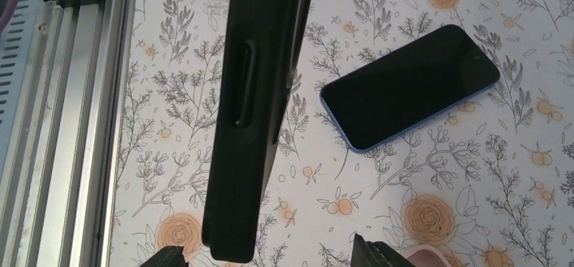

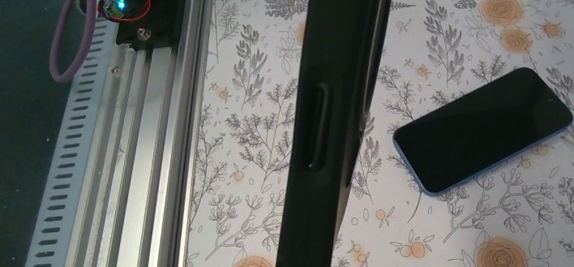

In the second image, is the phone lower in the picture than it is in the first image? yes
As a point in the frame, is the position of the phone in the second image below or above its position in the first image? below
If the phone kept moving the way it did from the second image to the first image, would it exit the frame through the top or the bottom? the top
